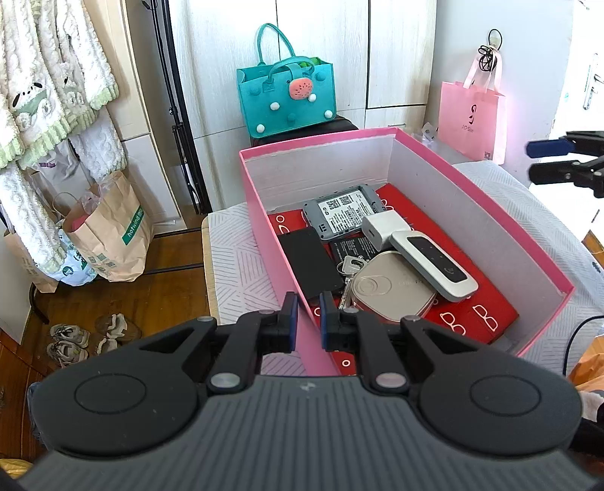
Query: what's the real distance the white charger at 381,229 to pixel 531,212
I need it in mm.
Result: It's about 339 mm.
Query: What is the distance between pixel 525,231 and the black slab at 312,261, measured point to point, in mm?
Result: That's roughly 212 mm.
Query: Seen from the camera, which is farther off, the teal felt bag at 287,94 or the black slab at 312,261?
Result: The teal felt bag is further away.
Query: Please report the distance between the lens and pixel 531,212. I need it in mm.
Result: Somewhere near 388 mm.
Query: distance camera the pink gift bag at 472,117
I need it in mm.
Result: About 861 mm.
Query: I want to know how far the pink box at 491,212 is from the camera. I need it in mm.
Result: I'd say 232 mm.
